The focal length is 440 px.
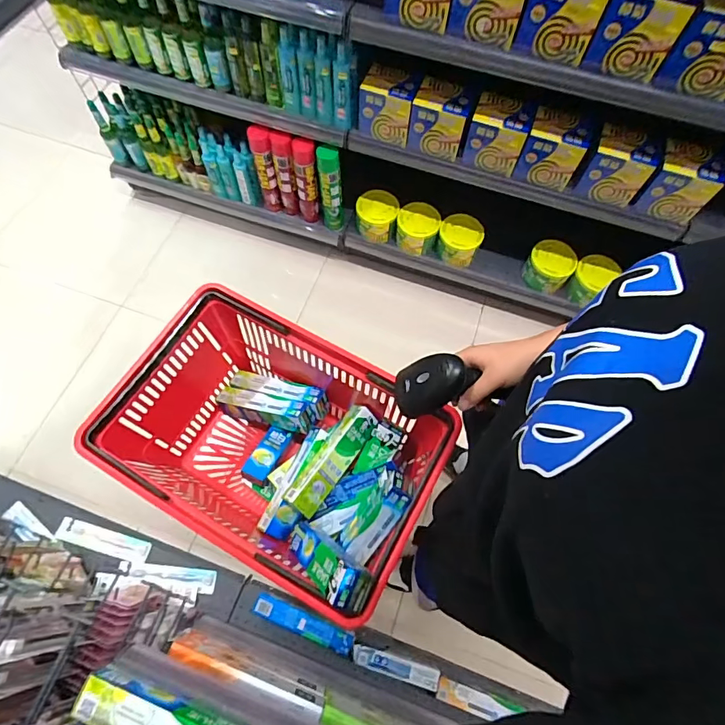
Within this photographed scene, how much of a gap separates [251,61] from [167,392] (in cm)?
88.7

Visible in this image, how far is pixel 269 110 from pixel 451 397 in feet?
3.496

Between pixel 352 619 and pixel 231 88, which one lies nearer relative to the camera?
pixel 352 619

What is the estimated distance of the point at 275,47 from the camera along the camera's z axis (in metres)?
1.069

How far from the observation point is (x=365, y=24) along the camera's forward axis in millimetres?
916

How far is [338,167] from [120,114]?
2.409 feet

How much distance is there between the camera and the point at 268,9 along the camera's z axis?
37.87 inches

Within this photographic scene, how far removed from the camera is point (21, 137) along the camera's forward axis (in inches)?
72.26

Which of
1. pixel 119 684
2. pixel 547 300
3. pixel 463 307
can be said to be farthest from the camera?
pixel 463 307

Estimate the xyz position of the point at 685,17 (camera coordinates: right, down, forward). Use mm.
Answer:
(541, -578, 742)

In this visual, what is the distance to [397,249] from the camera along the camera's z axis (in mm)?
1445

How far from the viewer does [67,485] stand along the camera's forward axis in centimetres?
134.5

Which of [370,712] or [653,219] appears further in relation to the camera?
[653,219]

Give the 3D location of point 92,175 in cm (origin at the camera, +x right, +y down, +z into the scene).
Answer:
(-108.0, -74.8, 177.1)

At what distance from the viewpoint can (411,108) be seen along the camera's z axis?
1.054m

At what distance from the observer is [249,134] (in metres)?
1.249

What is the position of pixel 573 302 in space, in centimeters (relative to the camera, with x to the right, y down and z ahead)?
(65.9, -18.8, 138.7)

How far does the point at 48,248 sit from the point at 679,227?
2046 mm

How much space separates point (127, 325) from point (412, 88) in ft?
3.805

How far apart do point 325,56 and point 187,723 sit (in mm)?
1244

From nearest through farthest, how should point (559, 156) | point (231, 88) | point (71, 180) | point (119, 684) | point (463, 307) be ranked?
point (119, 684) < point (559, 156) < point (231, 88) < point (463, 307) < point (71, 180)

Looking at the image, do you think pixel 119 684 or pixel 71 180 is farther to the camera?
pixel 71 180

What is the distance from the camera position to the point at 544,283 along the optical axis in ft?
4.483
